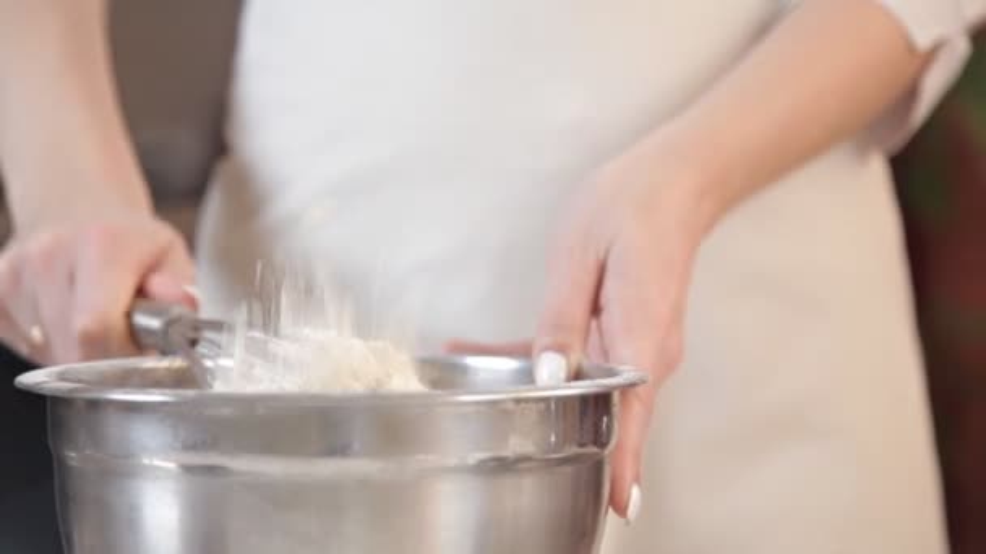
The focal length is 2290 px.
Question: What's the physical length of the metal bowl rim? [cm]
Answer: 29 centimetres.

